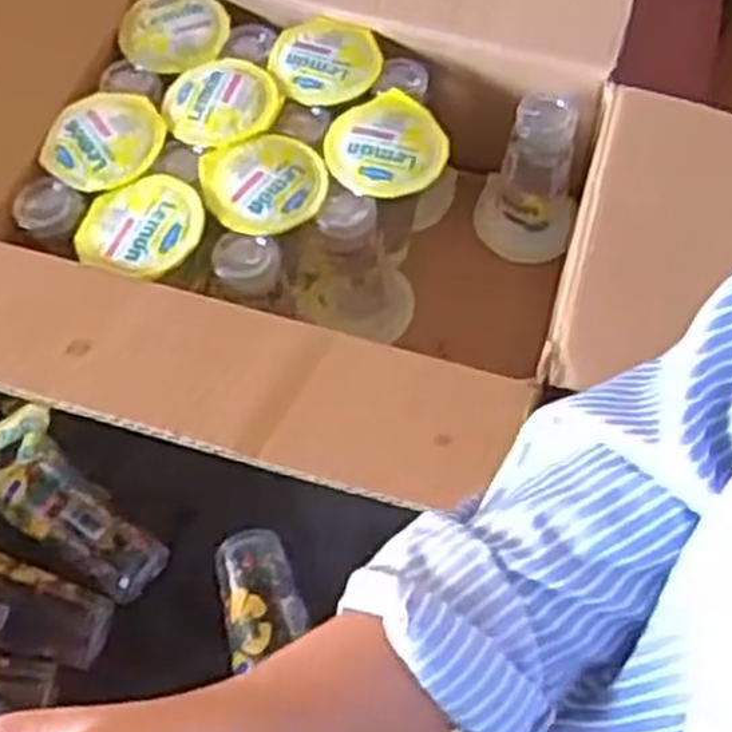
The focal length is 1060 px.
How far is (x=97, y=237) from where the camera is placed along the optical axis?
0.64 meters

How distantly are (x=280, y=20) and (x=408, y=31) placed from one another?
0.09 m

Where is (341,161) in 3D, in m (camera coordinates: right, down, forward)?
(-0.015, -0.127, 0.654)

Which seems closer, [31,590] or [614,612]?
[614,612]

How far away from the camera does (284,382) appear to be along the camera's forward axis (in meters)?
0.53

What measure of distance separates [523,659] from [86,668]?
34.5cm

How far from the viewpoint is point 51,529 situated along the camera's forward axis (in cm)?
63.8

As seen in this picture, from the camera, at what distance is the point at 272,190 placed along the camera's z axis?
64.1 cm

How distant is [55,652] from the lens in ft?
2.05

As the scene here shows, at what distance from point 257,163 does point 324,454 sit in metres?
0.23

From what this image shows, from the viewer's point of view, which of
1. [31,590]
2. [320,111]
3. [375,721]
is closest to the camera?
[375,721]

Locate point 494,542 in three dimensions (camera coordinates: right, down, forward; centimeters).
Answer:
(4.5, 6.2, 37.4)

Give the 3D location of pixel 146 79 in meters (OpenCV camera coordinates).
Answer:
(-0.144, -0.188, 0.696)

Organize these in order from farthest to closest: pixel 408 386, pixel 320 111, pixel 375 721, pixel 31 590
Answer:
1. pixel 320 111
2. pixel 31 590
3. pixel 408 386
4. pixel 375 721

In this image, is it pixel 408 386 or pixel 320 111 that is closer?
pixel 408 386

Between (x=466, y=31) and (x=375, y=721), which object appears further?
(x=466, y=31)

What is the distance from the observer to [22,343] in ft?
1.77

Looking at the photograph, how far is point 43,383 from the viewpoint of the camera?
513 millimetres

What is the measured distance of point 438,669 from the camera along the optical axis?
1.146 feet

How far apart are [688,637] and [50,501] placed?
1.374 ft

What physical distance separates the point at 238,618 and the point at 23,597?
0.12m

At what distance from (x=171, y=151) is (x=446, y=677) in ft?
1.36

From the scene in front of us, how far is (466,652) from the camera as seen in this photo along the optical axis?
0.35m
